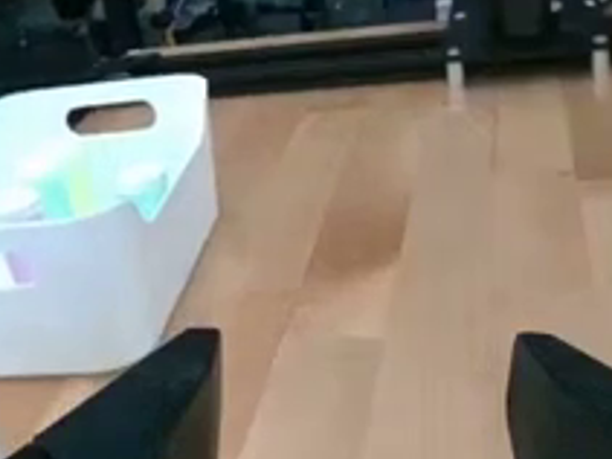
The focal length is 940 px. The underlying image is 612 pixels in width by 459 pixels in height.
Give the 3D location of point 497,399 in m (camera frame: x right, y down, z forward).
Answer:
(0.077, 0.068, 0.382)

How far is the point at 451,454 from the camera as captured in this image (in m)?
0.357

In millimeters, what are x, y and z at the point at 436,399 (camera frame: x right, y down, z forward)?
(53, 69, 387)

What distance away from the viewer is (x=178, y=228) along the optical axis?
477 mm

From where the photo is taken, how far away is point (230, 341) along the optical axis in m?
0.448

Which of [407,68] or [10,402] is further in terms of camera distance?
[407,68]

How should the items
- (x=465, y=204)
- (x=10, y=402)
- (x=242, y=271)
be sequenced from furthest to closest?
(x=465, y=204) → (x=242, y=271) → (x=10, y=402)

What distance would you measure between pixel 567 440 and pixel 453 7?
728 millimetres

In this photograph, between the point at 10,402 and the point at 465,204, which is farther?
the point at 465,204

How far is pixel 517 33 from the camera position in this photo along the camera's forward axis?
72.5 cm

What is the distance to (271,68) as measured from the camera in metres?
0.793

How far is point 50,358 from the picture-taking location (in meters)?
0.431

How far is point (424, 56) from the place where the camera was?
29.69 inches

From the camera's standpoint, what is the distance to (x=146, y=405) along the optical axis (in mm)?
83

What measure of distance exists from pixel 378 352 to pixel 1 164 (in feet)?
0.863

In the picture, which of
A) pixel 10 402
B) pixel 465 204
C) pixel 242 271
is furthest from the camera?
pixel 465 204

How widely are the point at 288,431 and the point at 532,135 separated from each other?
1.057 feet

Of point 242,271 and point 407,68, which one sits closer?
point 242,271

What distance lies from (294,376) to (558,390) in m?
0.331

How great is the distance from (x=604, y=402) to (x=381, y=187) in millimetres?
502

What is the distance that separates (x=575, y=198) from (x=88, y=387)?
286 millimetres

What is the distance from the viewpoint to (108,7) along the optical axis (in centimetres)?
212.7

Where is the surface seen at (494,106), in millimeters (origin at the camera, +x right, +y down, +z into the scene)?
(136, -90, 685)
